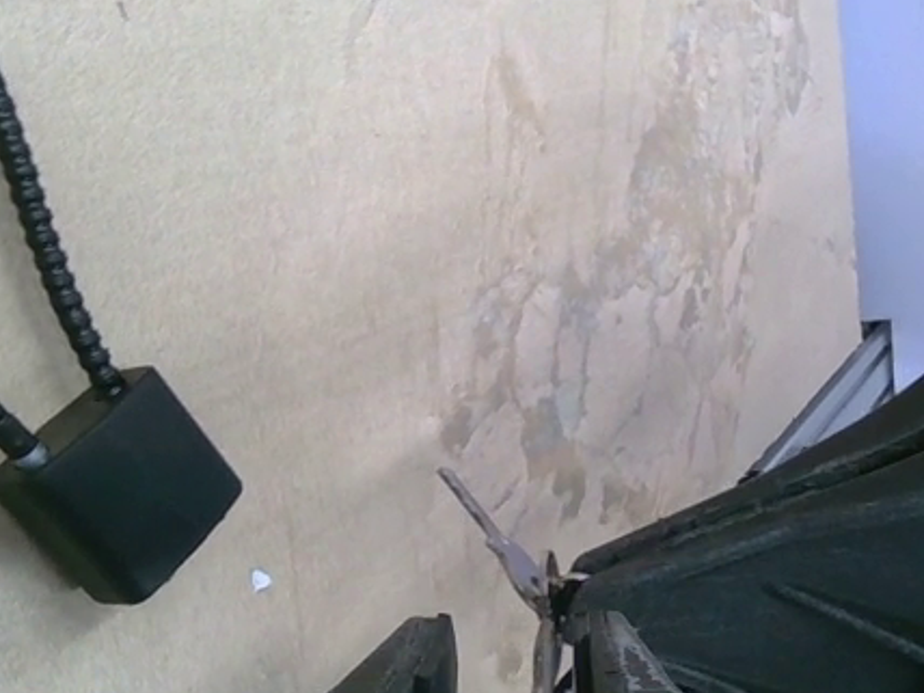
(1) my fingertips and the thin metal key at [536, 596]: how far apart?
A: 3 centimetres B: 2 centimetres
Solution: B
